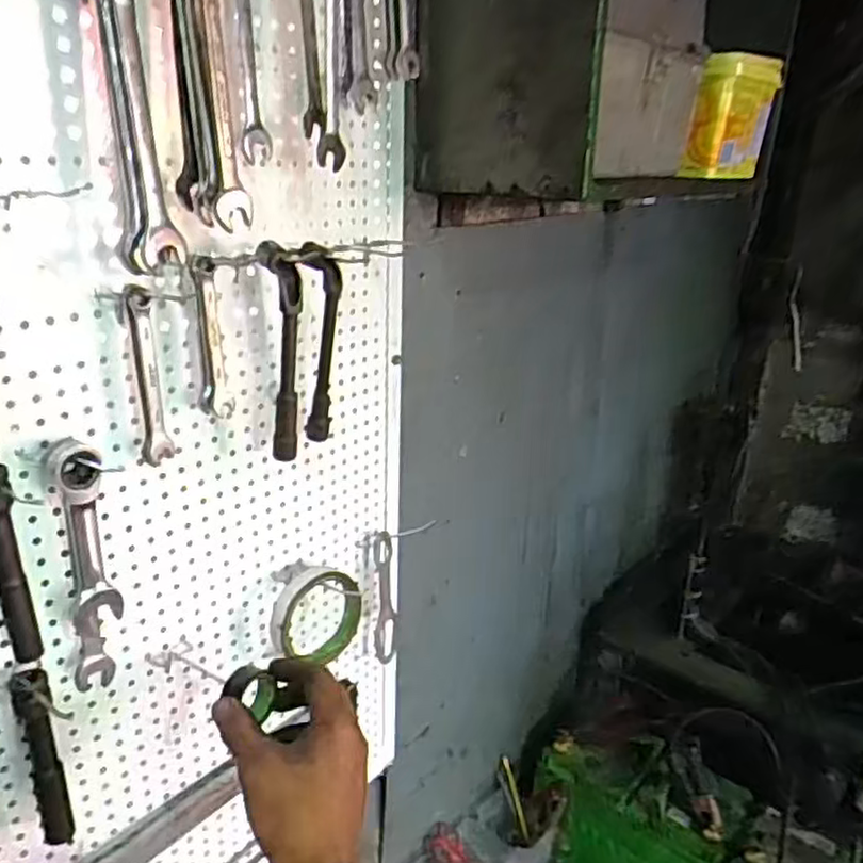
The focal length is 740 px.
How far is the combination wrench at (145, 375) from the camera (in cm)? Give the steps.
Edge pixels: (137, 285), (159, 464)
Actual size across the line of sight ≈ 12.2 cm
Size in pixels = sqrt((159 - 137)^2 + (464 - 285)^2) = 180 px
Distance = focal length * actual size / size in pixels = 740 * 12.2 / 180 = 50.2 cm
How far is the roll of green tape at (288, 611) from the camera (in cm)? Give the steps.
Edge pixels: (316, 566), (317, 663)
Actual size across the line of sight ≈ 8.6 cm
Size in pixels = sqrt((317 - 316)^2 + (663 - 566)^2) = 97 px
Distance = focal length * actual size / size in pixels = 740 * 8.6 / 97 = 65.6 cm
